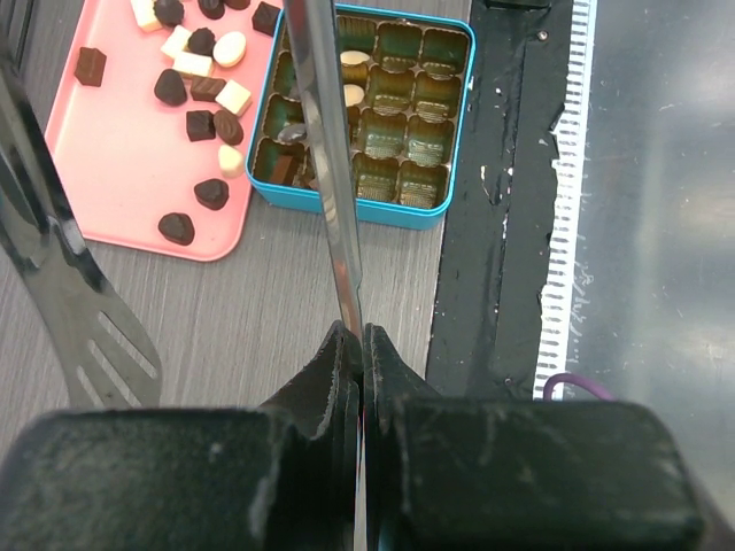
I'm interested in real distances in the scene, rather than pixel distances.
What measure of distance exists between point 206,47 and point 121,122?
116mm

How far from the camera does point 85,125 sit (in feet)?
1.506

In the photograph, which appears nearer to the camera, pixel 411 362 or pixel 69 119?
pixel 411 362

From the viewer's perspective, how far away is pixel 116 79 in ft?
1.526

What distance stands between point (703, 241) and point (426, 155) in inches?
10.97

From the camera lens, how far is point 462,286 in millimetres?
431

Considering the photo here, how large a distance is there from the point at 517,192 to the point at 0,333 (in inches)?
20.66

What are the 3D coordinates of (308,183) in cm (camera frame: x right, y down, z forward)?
(-5.7, -9.1, 43.1)

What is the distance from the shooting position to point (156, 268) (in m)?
0.441

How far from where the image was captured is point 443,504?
31mm

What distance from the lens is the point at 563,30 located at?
0.459 metres

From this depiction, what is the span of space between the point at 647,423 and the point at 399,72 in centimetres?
44.2

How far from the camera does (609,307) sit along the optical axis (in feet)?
1.391

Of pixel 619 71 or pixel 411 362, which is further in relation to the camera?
pixel 619 71

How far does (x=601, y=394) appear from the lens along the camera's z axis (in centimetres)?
41.3

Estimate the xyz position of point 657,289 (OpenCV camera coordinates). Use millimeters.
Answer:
(275, 11, 424)

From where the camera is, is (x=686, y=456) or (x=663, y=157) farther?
(x=663, y=157)
